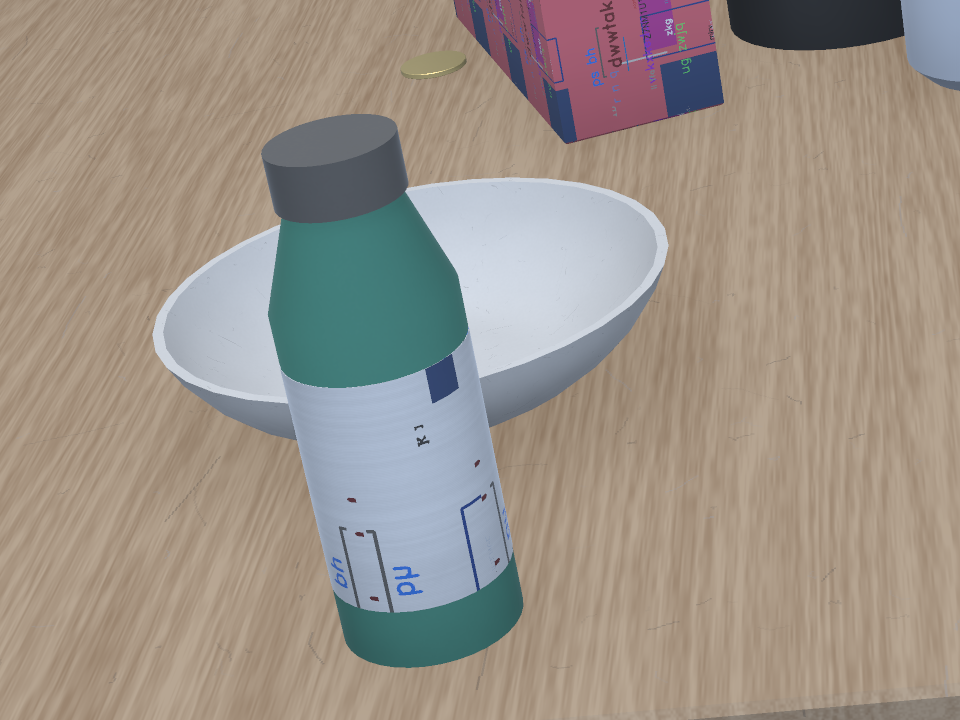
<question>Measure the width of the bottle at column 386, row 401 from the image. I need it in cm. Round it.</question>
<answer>4 centimetres</answer>
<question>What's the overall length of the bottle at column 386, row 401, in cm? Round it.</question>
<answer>13 centimetres</answer>
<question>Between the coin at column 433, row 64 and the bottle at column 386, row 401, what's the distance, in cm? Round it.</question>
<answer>43 centimetres</answer>
